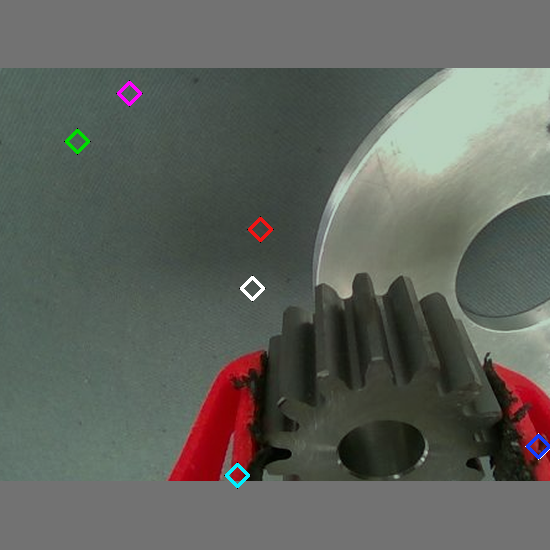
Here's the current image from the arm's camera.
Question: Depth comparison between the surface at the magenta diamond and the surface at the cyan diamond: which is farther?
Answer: The surface at the magenta diamond

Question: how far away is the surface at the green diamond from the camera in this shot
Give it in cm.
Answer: 12.3 cm

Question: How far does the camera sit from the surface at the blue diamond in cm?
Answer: 7.0 cm

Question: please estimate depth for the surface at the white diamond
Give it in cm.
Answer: 15.2 cm

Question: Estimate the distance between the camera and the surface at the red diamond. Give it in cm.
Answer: 14.0 cm

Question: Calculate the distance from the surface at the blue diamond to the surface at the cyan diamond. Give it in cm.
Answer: 4.6 cm

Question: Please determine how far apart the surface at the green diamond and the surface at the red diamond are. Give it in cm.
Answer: 5.2 cm

